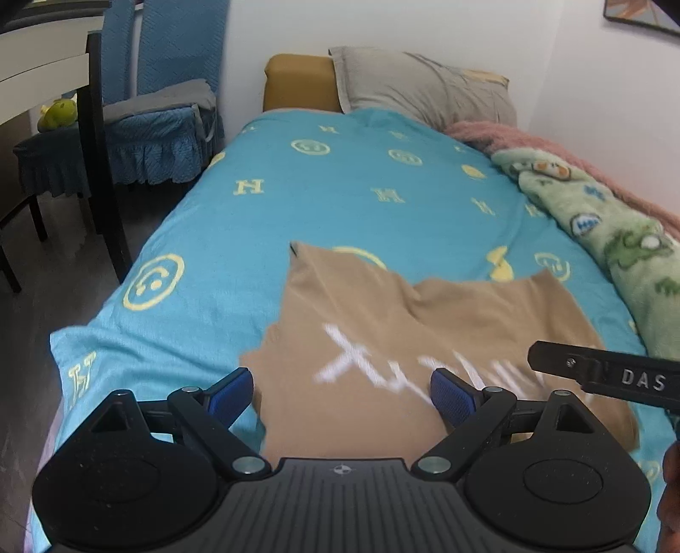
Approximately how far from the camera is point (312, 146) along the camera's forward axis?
1.851ft

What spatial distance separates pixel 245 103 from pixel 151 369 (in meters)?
1.168

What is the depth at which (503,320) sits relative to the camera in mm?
231

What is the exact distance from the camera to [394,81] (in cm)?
80.3

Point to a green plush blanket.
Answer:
[616,238]

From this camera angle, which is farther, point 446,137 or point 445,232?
point 446,137

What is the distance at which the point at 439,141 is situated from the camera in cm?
79.0

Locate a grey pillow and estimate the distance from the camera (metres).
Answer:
(425, 85), 0.814 metres

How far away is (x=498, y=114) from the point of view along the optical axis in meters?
0.884

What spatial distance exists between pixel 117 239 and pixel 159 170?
0.256m

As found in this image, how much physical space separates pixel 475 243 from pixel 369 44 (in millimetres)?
968

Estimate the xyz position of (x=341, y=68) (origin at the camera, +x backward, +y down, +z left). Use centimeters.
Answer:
(-81.7, -73.0, 0.6)

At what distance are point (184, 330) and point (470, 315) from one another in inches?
8.69

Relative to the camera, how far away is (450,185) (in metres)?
0.552

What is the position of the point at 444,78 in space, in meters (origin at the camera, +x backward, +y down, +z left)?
(-0.816, -0.717, -0.331)

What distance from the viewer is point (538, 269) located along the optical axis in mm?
409

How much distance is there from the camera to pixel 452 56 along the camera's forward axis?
893mm

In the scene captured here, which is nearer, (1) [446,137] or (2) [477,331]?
(2) [477,331]

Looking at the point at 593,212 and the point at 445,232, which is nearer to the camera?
the point at 445,232
